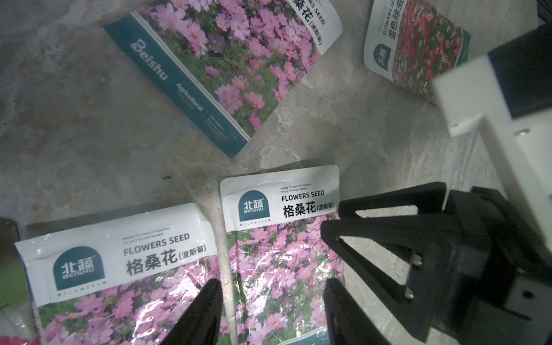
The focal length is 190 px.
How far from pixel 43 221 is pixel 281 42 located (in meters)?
0.216

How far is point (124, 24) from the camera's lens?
135 millimetres

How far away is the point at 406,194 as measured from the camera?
15.5 cm

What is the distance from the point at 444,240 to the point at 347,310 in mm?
61

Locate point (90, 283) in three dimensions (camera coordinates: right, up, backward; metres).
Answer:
(-0.123, -0.068, -0.131)

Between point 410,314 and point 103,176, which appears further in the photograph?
point 103,176

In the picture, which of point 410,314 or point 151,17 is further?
point 151,17

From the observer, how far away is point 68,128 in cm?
12.9

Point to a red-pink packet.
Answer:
(415,47)

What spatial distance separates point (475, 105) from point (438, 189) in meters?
0.075

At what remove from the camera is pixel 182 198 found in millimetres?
153

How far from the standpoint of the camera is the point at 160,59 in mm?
143

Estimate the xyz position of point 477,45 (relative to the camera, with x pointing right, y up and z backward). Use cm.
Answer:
(28.5, 17.0, -26.9)

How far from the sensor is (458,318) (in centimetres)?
9.4

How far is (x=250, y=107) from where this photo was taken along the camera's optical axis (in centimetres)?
16.7

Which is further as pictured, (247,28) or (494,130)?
(247,28)

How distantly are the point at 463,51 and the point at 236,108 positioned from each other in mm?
312

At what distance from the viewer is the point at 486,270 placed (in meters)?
0.086
